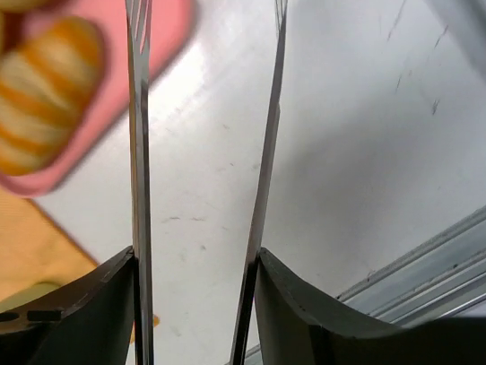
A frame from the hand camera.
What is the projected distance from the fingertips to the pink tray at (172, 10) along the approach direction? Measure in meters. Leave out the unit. 0.176
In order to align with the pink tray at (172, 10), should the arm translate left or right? left
